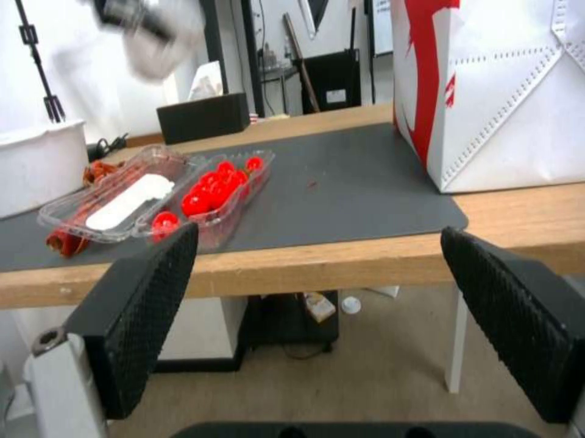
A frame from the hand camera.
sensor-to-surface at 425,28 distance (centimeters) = 30.0
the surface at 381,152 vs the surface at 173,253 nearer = surface at 173,253
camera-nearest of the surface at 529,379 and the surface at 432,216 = surface at 529,379
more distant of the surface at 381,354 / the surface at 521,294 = surface at 381,354
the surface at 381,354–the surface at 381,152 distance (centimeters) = 90.0
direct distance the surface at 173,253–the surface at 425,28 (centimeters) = 30.7
